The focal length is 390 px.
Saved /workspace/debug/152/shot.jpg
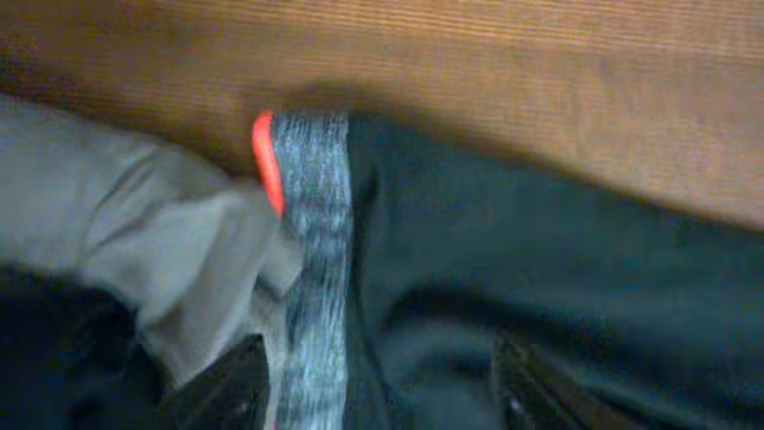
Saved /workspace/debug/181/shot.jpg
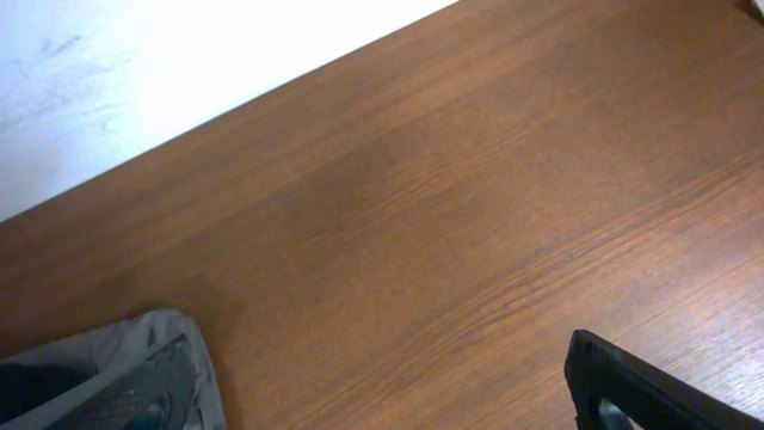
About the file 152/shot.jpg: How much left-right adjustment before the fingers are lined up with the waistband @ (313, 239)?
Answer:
Should be 3.3 cm to the left.
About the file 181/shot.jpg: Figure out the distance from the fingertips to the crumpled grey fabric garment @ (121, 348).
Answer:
Around 40.7 cm to the crumpled grey fabric garment @ (121, 348).
